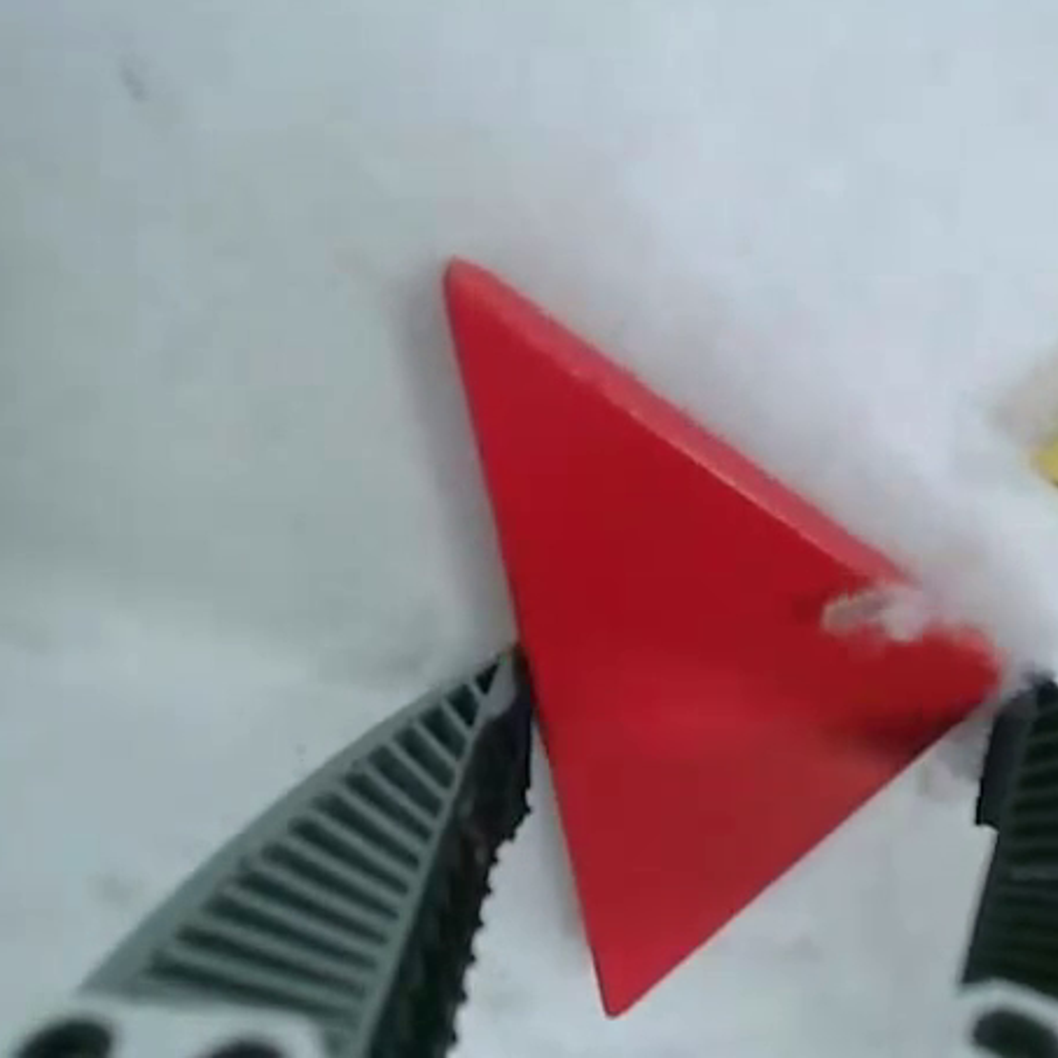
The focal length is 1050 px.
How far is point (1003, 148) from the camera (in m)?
0.092
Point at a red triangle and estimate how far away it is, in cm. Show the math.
Pixel: (680, 615)
Opposite edges: (522, 641), (886, 559)
Size in the image = √((886 − 522)² + (641 − 559)²) = 373 px
Physical size ≈ 3.9 cm
Distance from the camera = focal length × physical size ÷ size in the image = 1050 × 3.9 ÷ 373 = 11.0 cm
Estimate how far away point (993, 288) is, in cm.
9.8
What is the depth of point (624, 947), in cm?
13.3
